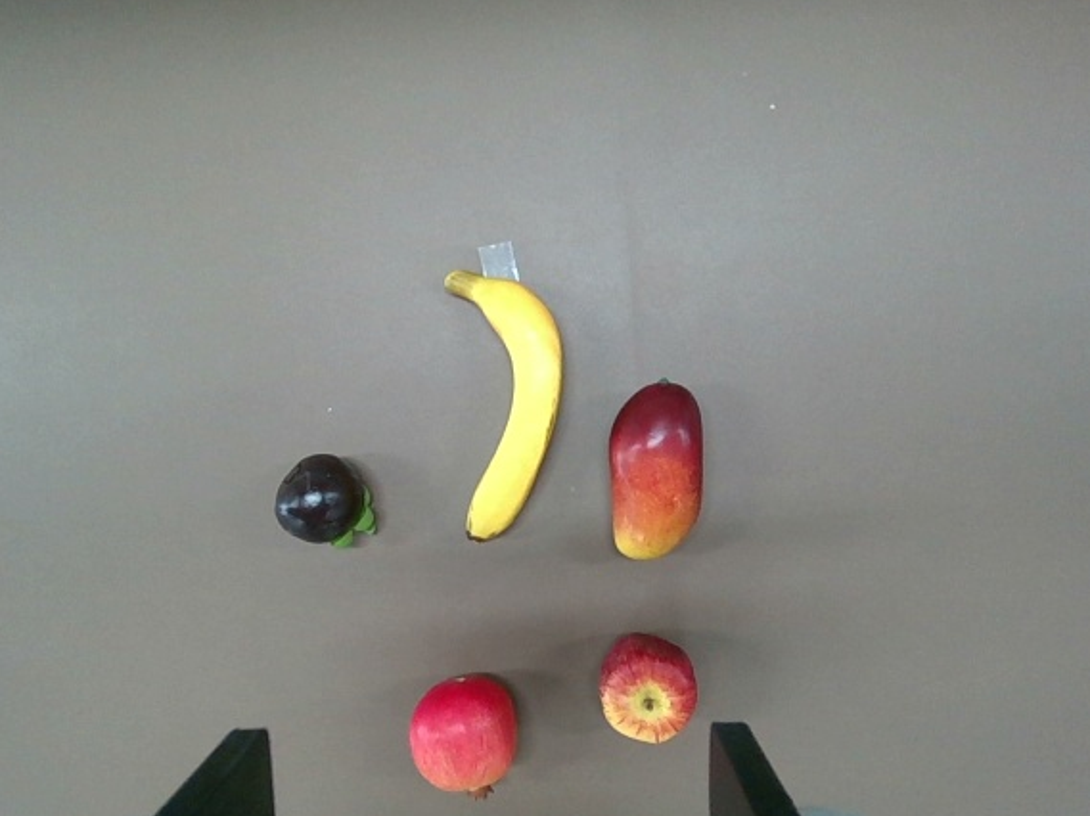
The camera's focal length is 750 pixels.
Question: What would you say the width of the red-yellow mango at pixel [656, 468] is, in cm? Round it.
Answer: That'd be about 6cm.

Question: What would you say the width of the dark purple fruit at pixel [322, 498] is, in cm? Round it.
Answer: That'd be about 6cm.

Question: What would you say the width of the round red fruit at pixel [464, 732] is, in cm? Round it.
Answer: That'd be about 8cm.

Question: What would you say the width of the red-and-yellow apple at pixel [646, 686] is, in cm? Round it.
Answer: That'd be about 7cm.

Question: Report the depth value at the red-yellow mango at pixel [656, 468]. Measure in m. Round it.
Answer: The camera is 0.48m from the red-yellow mango at pixel [656, 468].

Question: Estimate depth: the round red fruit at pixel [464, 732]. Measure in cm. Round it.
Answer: It's 50cm away.

